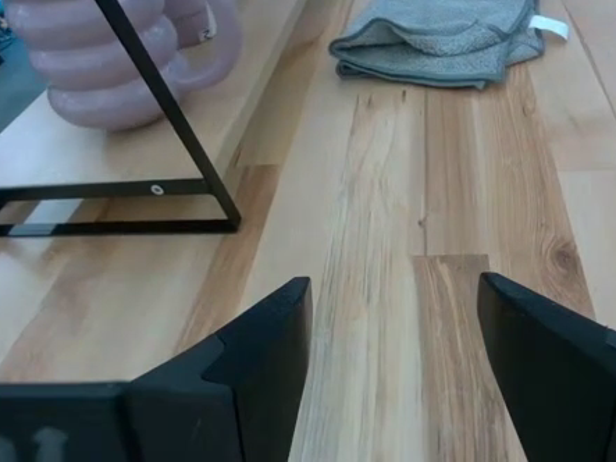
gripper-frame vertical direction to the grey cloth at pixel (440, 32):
up
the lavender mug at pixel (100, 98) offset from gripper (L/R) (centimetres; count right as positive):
-16.0
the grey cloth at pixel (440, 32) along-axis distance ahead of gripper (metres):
0.297
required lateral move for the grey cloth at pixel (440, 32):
right
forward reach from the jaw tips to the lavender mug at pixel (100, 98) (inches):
7.0
